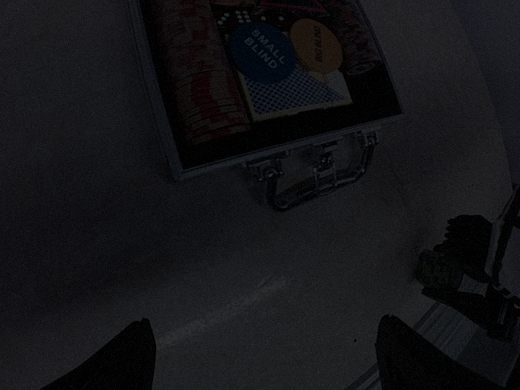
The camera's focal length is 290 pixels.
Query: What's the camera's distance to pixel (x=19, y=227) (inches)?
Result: roughly 5.1 inches
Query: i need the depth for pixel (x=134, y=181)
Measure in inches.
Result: roughly 6.4 inches
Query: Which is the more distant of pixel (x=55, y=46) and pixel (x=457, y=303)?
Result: pixel (x=457, y=303)
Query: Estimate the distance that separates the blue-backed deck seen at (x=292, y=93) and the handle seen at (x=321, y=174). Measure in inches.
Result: roughly 2.4 inches
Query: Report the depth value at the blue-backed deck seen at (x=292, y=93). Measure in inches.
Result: roughly 7.3 inches
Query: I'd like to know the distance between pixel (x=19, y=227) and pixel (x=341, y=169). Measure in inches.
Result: roughly 9.3 inches
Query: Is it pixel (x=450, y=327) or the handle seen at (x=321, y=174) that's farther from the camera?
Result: pixel (x=450, y=327)
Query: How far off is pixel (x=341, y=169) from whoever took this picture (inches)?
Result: roughly 9.1 inches
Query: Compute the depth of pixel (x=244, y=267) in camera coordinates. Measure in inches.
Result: roughly 7.5 inches
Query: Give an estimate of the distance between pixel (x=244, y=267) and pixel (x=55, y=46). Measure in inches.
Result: roughly 7.9 inches
